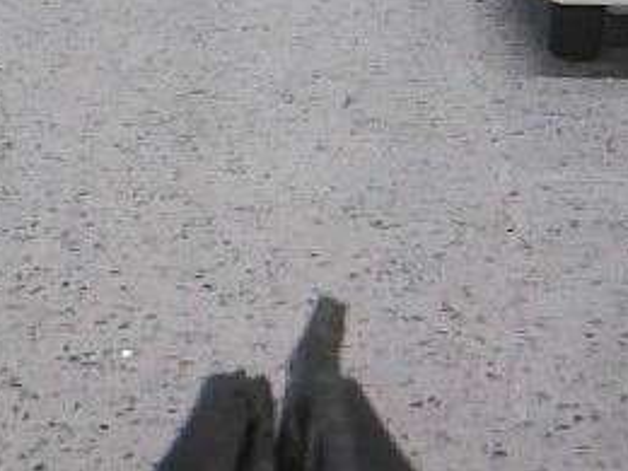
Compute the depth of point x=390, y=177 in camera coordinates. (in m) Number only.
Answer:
0.321
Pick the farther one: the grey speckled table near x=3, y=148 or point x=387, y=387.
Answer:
grey speckled table near x=3, y=148
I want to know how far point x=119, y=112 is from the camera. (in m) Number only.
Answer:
0.356
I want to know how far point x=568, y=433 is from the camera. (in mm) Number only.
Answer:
230
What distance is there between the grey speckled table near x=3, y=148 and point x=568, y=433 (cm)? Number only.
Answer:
18.2
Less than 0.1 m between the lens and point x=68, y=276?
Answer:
No
